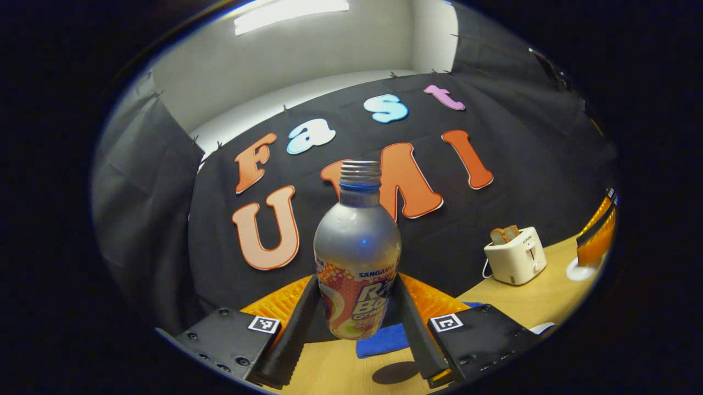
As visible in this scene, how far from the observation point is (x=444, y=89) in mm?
662

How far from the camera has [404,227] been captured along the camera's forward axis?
1.682 feet

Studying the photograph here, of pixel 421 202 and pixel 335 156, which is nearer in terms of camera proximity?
pixel 421 202

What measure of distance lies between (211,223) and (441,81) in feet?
4.929

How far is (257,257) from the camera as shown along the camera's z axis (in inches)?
20.44

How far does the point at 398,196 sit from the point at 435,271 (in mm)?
304

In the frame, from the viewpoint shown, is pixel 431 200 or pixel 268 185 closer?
pixel 431 200

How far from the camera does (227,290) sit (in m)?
0.454

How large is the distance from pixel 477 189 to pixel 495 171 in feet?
0.371

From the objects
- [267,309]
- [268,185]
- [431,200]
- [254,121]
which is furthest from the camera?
[254,121]

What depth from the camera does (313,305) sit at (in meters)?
0.108

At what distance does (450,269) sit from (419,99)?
868 millimetres

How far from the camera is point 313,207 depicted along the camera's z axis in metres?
0.576

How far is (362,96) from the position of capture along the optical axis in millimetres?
852

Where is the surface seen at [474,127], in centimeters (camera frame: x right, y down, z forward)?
(52.6, -35.8, 55.0)

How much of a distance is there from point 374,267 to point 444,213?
0.505 m

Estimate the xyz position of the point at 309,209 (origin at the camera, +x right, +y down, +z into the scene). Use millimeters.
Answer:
(-139, 31, 575)

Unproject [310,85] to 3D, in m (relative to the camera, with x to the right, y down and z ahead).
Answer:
(-0.390, -1.266, 1.316)

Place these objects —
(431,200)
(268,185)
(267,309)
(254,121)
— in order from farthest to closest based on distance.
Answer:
(254,121) > (268,185) > (431,200) > (267,309)

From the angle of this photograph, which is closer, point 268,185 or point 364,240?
point 364,240

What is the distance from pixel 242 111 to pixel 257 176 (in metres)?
1.193

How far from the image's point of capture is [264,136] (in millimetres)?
893

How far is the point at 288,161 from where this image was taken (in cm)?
73.4
